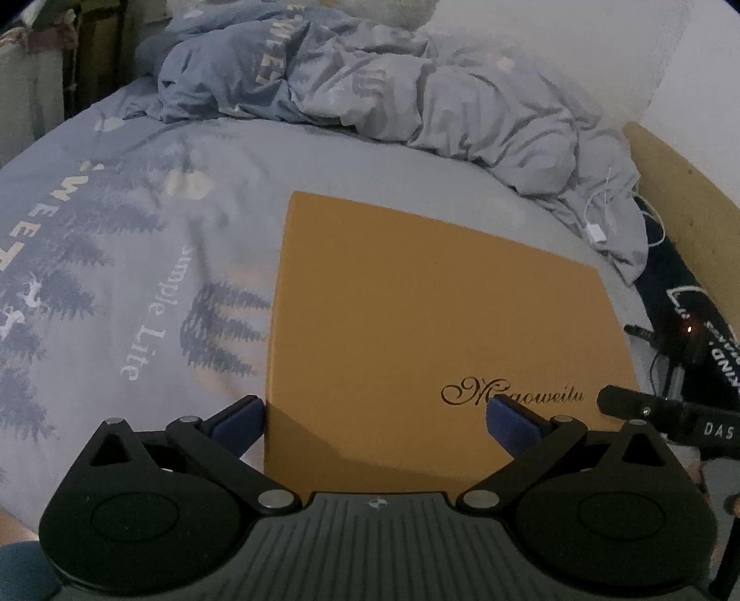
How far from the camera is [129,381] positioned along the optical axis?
24.9 centimetres

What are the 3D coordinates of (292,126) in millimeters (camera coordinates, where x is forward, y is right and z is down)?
(676, -200, -432)

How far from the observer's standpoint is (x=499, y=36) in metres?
0.909

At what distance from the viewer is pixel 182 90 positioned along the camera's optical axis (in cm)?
55.5

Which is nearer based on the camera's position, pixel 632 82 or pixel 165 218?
pixel 165 218

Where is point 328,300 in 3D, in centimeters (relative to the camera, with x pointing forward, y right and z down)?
(16.8, -2.6, -0.9)

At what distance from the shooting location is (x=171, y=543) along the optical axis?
0.041 metres

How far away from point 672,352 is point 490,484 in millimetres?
683

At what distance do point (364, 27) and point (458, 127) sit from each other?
54.3cm

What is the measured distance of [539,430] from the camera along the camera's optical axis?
0.098m

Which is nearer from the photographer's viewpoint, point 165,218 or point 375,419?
point 375,419

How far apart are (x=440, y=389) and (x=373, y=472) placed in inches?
2.03

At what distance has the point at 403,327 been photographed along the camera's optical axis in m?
0.170

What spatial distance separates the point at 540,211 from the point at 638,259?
0.323 m

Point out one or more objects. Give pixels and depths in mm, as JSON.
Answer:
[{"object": "flat tan cardboard box", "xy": [426, 324], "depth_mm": 176}, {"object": "crumpled grey-blue duvet", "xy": [370, 79], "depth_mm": 664}]

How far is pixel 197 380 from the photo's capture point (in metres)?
0.275

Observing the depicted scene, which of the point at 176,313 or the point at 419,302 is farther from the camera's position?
the point at 176,313

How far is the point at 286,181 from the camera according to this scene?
1.707 ft
